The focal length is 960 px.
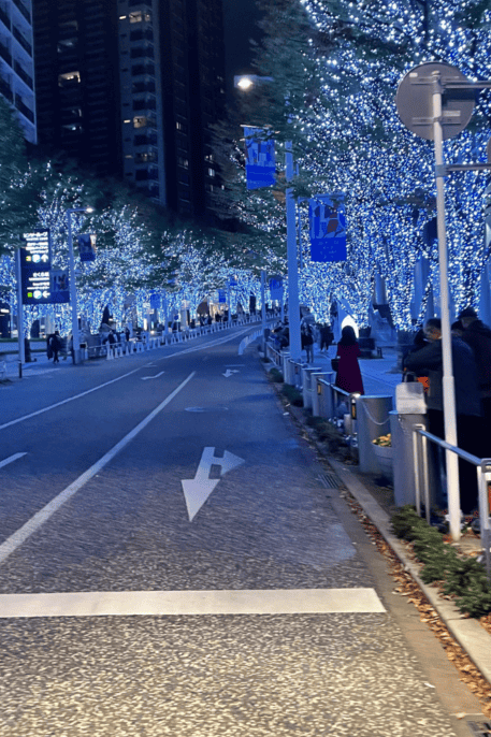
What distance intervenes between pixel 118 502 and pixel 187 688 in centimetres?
536

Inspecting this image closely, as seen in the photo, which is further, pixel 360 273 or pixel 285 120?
pixel 360 273

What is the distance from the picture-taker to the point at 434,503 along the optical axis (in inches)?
330

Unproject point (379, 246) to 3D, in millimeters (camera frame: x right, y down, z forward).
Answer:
(4443, -4048, 31976)

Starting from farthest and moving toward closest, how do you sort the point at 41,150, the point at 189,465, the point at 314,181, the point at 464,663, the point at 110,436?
1. the point at 41,150
2. the point at 314,181
3. the point at 110,436
4. the point at 189,465
5. the point at 464,663

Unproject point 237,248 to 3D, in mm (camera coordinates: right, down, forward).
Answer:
(-593, -9517, 76139)

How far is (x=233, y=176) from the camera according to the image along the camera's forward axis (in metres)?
40.9

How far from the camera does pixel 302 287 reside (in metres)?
55.2

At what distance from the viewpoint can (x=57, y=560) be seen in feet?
24.6

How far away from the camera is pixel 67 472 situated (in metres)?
12.2

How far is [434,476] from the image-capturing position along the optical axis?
27.5 ft

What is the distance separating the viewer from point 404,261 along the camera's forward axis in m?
29.4

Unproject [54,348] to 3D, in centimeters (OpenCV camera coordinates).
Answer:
(-967, -100, 4841)

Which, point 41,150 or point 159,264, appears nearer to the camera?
point 41,150

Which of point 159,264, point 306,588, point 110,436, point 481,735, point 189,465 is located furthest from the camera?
point 159,264

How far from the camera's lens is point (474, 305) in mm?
23317

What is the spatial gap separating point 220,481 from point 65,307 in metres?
49.7

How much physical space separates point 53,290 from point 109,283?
81.9 feet

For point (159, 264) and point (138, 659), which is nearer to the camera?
point (138, 659)

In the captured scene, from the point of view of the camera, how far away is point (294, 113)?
19.0m

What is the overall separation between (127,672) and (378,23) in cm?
1412

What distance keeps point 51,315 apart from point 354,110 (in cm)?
5134

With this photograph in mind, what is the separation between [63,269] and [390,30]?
4105cm
